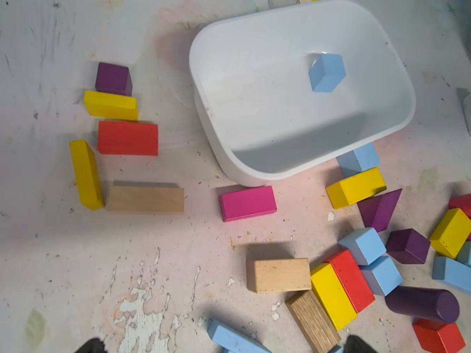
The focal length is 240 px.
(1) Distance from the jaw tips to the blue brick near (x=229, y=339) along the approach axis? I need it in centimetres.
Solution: The blue brick near (x=229, y=339) is 8.9 centimetres ahead.
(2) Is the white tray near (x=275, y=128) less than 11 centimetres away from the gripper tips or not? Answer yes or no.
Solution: No
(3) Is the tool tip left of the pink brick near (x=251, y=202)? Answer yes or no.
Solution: Yes
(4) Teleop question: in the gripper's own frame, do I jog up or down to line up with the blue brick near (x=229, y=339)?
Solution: Move the gripper down.
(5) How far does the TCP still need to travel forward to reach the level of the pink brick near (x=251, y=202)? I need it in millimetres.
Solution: Roughly 175 millimetres ahead of the tips.
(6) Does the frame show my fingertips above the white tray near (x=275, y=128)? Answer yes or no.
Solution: No.
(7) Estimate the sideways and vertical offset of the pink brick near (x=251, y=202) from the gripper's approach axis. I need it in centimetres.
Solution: The gripper should go 3.1 centimetres to the right and 3.4 centimetres down.
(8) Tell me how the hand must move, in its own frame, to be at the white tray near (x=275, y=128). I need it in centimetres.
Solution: In gripper coordinates, the offset from the fingertips to the white tray near (x=275, y=128) is 6.6 centimetres to the right, 2.5 centimetres up and 24.9 centimetres forward.
